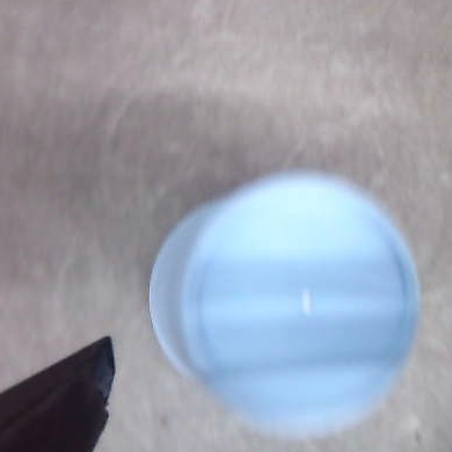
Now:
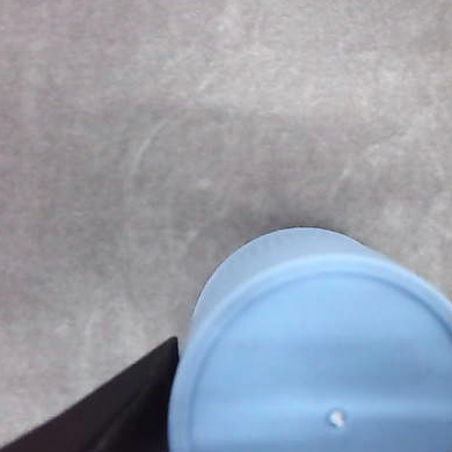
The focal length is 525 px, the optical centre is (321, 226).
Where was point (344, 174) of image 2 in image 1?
[298, 148]
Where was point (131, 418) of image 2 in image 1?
on the gripper
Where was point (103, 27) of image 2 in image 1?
[89, 6]
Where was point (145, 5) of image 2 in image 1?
out of view
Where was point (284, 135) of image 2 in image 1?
[246, 110]
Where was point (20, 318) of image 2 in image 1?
[0, 256]
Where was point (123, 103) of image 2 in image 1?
[104, 73]
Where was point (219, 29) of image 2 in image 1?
[193, 15]
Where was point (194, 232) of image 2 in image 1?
[162, 189]
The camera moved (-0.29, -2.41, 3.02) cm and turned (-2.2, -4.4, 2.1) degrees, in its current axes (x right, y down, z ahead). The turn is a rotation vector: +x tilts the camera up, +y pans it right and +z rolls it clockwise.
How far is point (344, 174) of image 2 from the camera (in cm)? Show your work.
Match in image 1: (298, 148)
Lens distortion: small
Corrected for the turn = (298, 148) rotated by (2.2, 4.4, -2.1) degrees = (335, 127)
Shift in y = 127 - 174 = -47 px
Pixels from centre = 127 - 226 = -99 px
Depth = (focal length * move down - pixels from centre * move ahead) / shift = (525 * (-2.41) - (-99) * 3.02) / (-47) = (-1265.25 - (-298.98)) / (-47) = -966.27 / (-47) = 20.6 cm
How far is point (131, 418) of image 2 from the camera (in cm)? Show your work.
Match in image 1: it moves with the camera, so can't triangulate
Depth by eye ~ 9.2 cm
